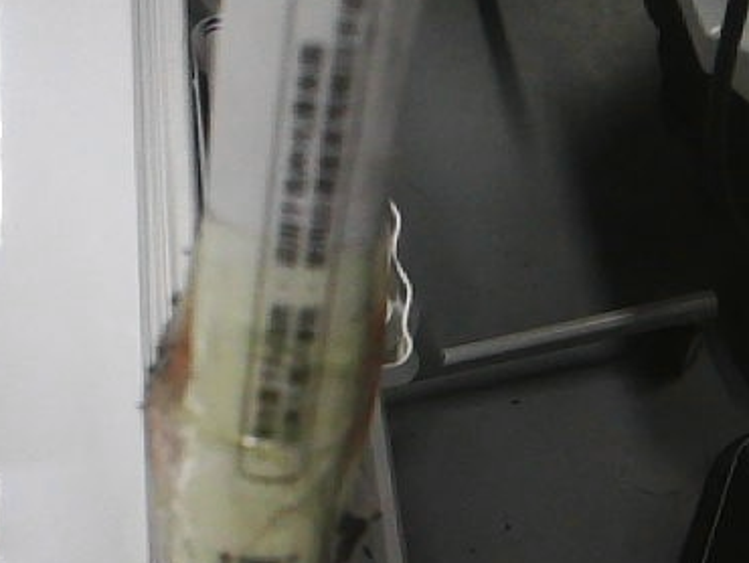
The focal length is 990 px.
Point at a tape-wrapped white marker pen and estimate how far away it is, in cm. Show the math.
Location: (262, 393)
Opposite edges: (153, 381), (369, 419)
Size in the image = √((369 - 153)² + (419 - 381)²) = 219 px
Real size ≈ 1.9 cm
Distance from the camera = focal length × real size / size in the image = 990 × 1.9 / 219 = 8.6 cm
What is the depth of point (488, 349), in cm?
107.4
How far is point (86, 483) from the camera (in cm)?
26.4
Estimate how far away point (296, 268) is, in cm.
7.5
